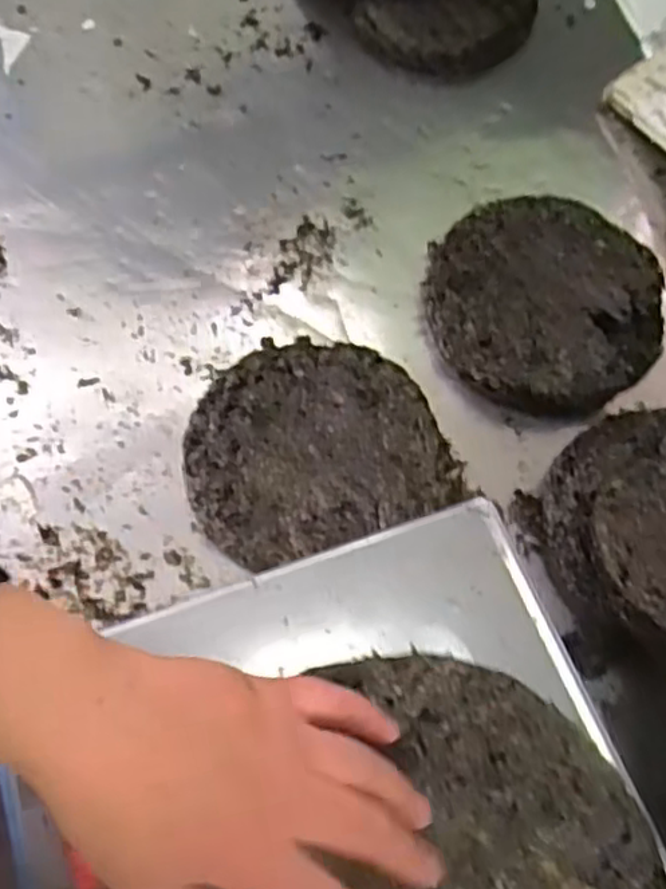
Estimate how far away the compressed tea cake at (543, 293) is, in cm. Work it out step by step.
Opposite edges: (421, 304), (662, 304)
True size ≈ 20.2 cm
Size in pixels = 662 − 421 = 241 px
Focal length ≈ 810 px
Distance = focal length × true size ÷ size in pixels = 810 × 20.2 ÷ 241 = 67.9 cm
